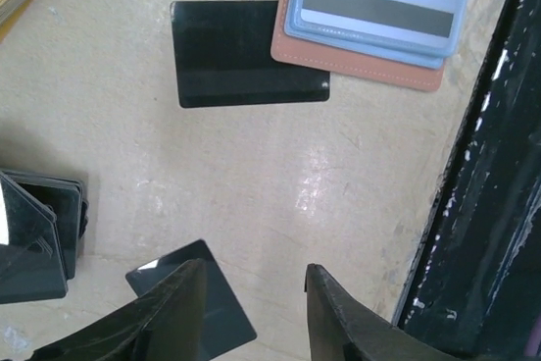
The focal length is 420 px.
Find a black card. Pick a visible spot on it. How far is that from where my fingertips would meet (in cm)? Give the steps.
Where the fingertips would meet: pixel (254, 272), depth ≈ 14.8 cm
Black card: pixel (228, 72), depth ≈ 22.8 cm
Ahead = object depth − fingertip depth = 22.8 − 14.8 = 8.0 cm
Right of the fingertips ≈ -1.8 cm
Down from the fingertips ≈ -9.5 cm
Total distance = √(ahead² + right² + down²) = √(8.0² + (-1.8)² + (-9.5)²) = 12.5 cm
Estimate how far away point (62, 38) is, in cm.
20.8
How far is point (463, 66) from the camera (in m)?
0.25
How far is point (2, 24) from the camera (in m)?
0.20
